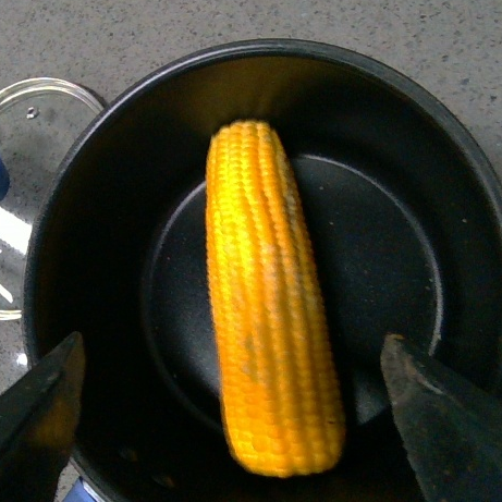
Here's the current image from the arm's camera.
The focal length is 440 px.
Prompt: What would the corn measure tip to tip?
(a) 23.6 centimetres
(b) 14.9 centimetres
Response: b

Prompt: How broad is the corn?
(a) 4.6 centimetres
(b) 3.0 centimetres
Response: a

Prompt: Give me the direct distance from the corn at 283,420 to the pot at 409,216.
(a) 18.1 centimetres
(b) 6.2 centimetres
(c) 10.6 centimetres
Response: c

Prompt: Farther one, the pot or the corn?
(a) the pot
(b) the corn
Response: a

